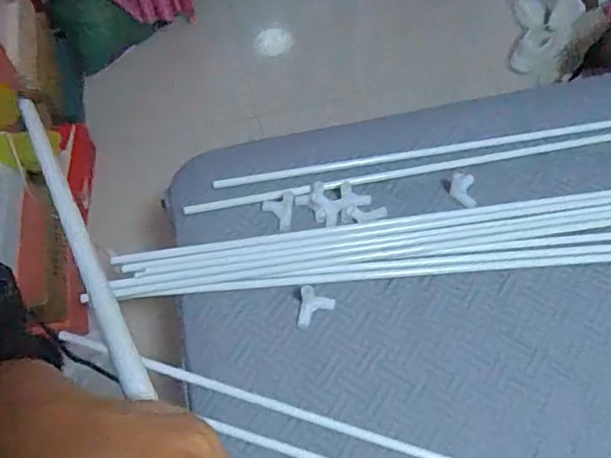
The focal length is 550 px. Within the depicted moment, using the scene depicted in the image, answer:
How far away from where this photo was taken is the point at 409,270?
0.936m

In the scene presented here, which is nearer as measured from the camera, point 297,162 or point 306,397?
point 306,397

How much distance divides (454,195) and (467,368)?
315 millimetres

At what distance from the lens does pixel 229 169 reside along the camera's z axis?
1048 mm

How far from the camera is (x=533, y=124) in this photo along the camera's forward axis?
1.069 metres

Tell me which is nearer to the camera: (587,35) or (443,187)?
(443,187)

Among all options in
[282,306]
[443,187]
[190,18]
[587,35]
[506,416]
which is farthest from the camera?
[190,18]

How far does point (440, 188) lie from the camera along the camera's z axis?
39.65 inches

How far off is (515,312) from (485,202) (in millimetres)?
205

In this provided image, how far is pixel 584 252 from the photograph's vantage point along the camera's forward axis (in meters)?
0.936

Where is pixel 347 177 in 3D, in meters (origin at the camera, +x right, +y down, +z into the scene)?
(0.078, -0.094, 1.012)

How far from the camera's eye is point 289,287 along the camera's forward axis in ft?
3.037

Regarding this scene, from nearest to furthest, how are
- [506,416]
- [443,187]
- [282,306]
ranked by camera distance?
1. [506,416]
2. [282,306]
3. [443,187]

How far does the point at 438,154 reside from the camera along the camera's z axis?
3.414ft

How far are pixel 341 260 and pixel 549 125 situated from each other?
0.501m

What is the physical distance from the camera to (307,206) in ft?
3.252

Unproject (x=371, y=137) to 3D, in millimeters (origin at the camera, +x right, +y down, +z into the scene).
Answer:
(127, -176, 1060)

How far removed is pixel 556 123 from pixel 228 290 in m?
0.704

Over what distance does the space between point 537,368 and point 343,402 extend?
30.9cm

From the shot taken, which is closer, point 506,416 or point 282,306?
point 506,416

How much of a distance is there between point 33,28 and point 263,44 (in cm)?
117.2

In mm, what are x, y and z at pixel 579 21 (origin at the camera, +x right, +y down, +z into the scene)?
(932, -706, 1866)

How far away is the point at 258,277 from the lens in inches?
36.86
